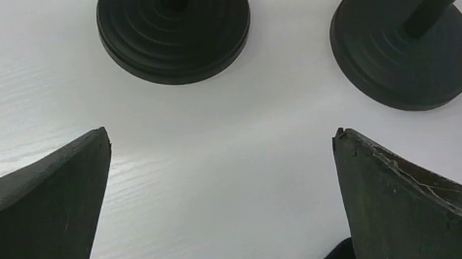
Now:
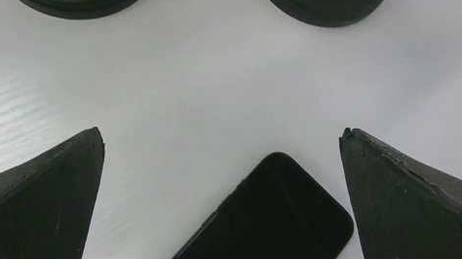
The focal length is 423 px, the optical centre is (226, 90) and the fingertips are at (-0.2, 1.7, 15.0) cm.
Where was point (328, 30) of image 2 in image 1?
[407, 113]
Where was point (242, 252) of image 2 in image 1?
out of view
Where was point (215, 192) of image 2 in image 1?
out of view
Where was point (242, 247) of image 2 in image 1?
out of view
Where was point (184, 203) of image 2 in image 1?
out of view
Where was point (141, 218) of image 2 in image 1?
out of view
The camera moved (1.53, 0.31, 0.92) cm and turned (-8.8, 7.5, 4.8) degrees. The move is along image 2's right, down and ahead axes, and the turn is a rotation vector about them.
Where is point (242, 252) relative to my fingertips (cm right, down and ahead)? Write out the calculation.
In image 1: out of view, so can't triangulate
Estimated depth ≈ 24.2 cm
Right of the camera = (x - centre x) × depth / focal length = (242 - 226) × 24.2 / 423 = 0.9 cm
Down from the camera = (y - centre y) × depth / focal length = (252 - 90) × 24.2 / 423 = 9.3 cm
Offset = (right, down, depth) - fingertips = (0.9, 9.3, 24.2) - (-0.2, 1.7, 15.0) = (1.1, 7.6, 9.2) cm
If I closed now, would that point be between the fingertips? no
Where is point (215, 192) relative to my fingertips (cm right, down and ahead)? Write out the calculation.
In image 1: out of view, so can't triangulate
Estimated depth ≈ 25.6 cm
Right of the camera = (x - centre x) × depth / focal length = (215 - 226) × 25.6 / 423 = -0.7 cm
Down from the camera = (y - centre y) × depth / focal length = (192 - 90) × 25.6 / 423 = 6.2 cm
Offset = (right, down, depth) - fingertips = (-0.7, 6.2, 25.6) - (-0.2, 1.7, 15.0) = (-0.5, 4.5, 10.6) cm
If I closed now, would that point be between the fingertips? no
